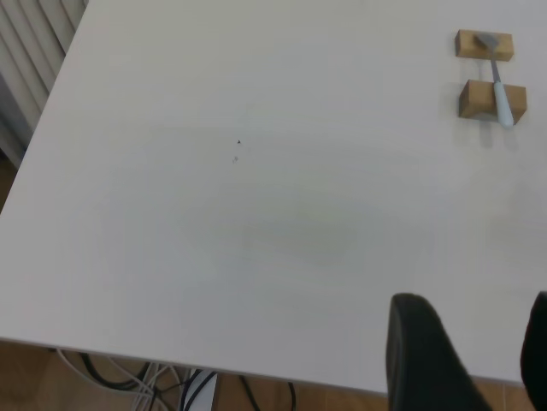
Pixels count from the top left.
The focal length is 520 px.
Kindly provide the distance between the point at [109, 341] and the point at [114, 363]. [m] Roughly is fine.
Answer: 0.97
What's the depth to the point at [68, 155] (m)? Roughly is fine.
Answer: 0.55
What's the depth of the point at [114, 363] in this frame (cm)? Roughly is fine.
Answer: 135
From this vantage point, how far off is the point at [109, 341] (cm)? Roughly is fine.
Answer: 46
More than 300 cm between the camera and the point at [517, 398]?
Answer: no
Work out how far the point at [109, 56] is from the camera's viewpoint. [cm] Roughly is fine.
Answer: 61
